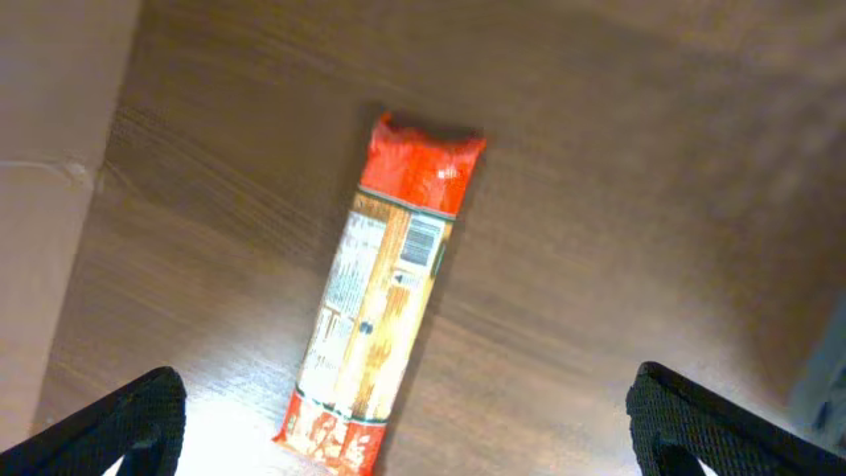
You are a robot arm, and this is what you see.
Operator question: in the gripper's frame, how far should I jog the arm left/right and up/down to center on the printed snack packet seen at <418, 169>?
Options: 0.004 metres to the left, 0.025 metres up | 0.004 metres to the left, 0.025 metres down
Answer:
0.004 metres to the left, 0.025 metres down
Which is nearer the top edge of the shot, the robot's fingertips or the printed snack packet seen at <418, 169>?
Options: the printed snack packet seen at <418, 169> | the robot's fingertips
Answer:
the printed snack packet seen at <418, 169>
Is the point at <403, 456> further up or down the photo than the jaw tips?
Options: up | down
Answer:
down
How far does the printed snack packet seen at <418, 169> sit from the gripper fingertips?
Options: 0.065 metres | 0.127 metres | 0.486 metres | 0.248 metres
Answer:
0.248 metres
